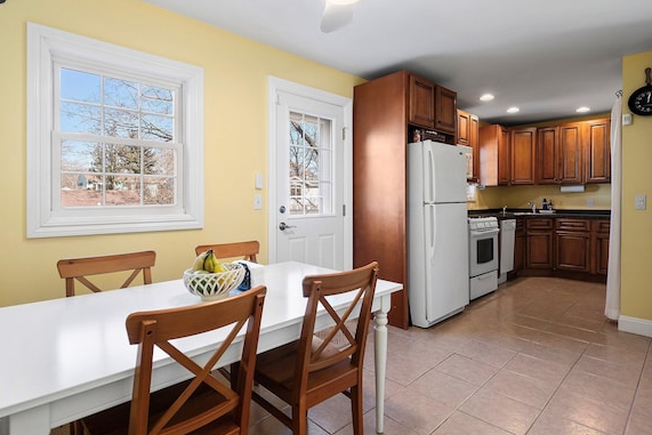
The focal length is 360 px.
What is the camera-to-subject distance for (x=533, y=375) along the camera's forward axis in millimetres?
2409

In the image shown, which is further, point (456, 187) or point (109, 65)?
point (456, 187)

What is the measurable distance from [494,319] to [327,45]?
295 centimetres

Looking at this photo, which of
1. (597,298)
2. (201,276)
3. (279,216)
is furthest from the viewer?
(597,298)

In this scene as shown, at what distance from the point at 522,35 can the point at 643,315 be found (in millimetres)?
2563

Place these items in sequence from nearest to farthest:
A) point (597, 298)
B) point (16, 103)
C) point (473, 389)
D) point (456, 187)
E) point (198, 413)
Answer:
point (198, 413) < point (16, 103) < point (473, 389) < point (456, 187) < point (597, 298)

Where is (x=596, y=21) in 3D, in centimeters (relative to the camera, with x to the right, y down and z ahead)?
(192, -139, 262)

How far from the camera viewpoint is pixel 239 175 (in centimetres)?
275

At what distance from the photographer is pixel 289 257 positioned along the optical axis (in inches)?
122

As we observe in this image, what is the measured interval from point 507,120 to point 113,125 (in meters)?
5.53

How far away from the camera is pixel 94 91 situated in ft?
7.10

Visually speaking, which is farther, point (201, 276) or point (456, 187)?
point (456, 187)

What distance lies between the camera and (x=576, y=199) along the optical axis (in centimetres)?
564

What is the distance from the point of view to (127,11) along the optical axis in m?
2.19

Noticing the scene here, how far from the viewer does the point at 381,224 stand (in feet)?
11.2

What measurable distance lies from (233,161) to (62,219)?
3.80 feet

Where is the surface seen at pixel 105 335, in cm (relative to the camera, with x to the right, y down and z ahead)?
(-71, 38, 113)

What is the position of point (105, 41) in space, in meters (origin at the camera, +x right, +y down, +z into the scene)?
(-1.32, -1.05, 2.10)

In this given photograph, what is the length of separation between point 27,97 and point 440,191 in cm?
305

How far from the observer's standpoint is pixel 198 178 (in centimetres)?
250

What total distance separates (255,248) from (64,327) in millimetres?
1211

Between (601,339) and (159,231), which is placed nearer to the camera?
(159,231)

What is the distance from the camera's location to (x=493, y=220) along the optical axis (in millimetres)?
4493
